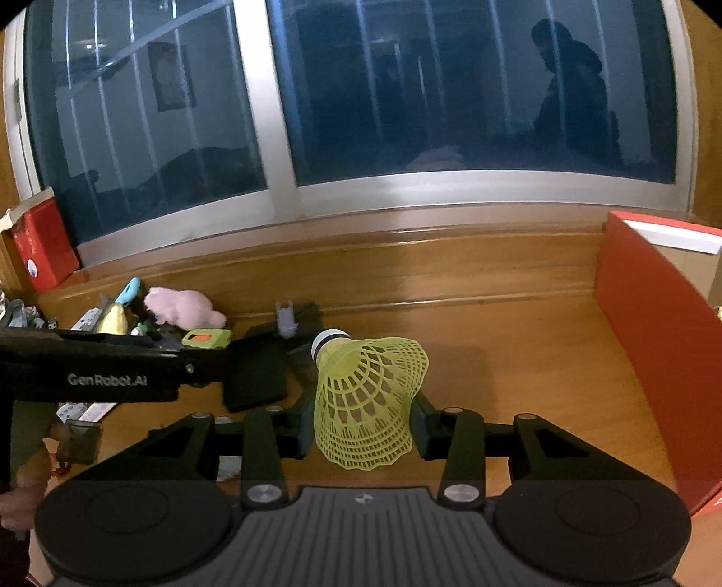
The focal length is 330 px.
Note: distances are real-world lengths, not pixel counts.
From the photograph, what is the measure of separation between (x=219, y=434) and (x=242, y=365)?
27.7cm

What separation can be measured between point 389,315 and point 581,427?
250mm

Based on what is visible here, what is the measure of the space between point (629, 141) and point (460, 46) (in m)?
0.304

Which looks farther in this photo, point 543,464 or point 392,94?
point 392,94

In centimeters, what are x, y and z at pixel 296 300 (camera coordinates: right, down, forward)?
(-8.8, -1.6, 42.3)

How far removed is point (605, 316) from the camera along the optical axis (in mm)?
339

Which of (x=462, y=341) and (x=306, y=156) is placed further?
(x=306, y=156)

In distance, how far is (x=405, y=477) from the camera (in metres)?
0.216

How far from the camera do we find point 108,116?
40.4cm

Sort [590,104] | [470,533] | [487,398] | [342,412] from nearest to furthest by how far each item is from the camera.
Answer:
[470,533] → [342,412] → [487,398] → [590,104]

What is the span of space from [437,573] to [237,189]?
55.0 centimetres

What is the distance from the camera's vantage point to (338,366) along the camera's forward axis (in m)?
0.138

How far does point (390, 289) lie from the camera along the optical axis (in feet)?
1.328

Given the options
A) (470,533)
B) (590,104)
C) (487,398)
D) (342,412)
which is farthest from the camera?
(590,104)

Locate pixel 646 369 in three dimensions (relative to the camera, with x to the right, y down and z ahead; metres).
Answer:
(0.271, 0.054, 0.237)

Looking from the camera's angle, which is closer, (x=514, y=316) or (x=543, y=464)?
(x=543, y=464)

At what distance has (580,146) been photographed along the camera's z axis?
0.381m

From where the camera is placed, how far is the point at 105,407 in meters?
0.307

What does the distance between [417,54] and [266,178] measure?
0.288 m

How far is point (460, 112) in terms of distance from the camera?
38.4 cm

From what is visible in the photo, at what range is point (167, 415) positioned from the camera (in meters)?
0.304

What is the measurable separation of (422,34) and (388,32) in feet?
0.147

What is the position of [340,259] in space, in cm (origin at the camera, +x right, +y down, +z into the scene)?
(-2.9, -6.2, 38.9)
